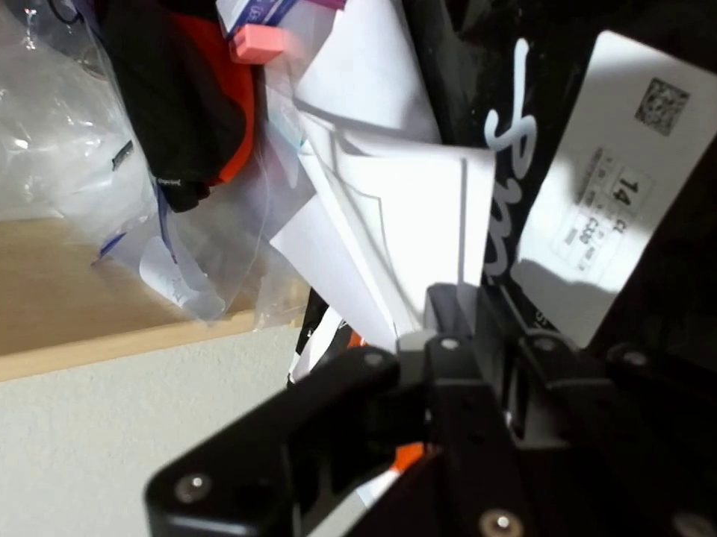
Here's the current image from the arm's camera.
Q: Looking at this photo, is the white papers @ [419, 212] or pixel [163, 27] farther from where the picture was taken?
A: I think pixel [163, 27].
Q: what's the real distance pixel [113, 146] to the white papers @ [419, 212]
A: Around 44.1 cm, point to point.
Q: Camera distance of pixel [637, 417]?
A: 9.4 cm.
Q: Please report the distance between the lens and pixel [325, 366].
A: The depth is 11.8 cm.
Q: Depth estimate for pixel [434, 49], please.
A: Somewhere near 24.0 cm.
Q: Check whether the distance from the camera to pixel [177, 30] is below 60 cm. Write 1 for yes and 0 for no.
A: 1
